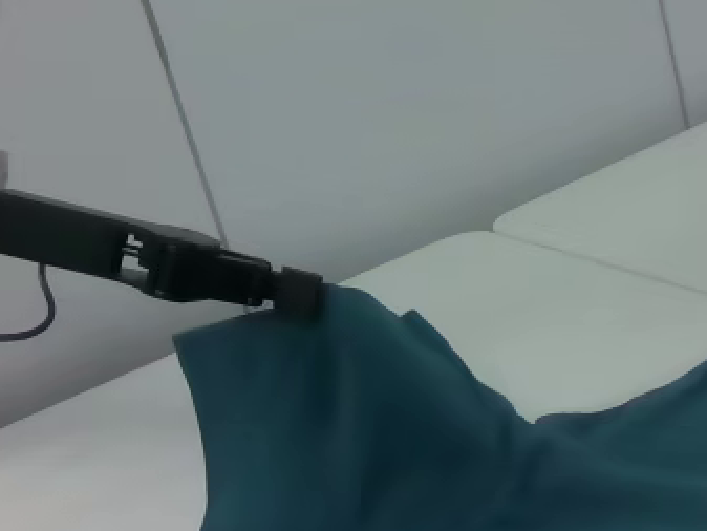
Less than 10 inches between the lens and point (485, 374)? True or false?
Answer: False
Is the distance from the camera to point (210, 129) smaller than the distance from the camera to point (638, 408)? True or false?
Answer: False
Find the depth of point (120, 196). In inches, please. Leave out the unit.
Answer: 34.6
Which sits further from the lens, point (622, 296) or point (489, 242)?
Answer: point (489, 242)
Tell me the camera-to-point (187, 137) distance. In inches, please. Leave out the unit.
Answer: 34.8
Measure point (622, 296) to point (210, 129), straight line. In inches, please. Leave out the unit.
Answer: 12.6
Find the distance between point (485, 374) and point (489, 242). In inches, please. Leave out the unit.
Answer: 8.6
